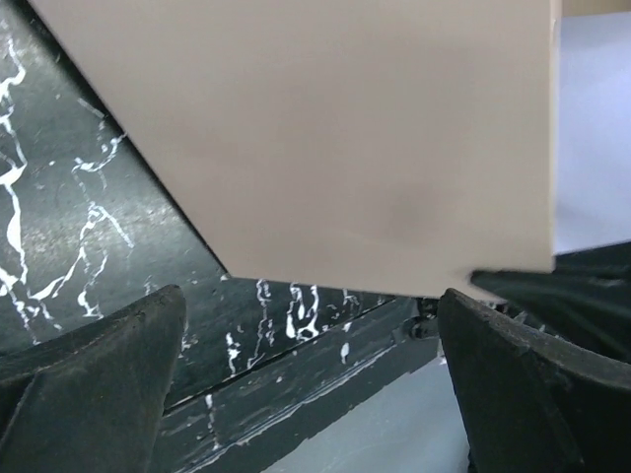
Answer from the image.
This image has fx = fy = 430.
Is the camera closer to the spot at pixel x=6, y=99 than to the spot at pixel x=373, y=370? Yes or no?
yes
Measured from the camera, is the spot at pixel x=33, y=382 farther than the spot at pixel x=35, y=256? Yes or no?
no
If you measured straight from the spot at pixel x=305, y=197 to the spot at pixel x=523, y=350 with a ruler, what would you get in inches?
6.7 in
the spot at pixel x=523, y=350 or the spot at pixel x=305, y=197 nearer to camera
the spot at pixel x=523, y=350
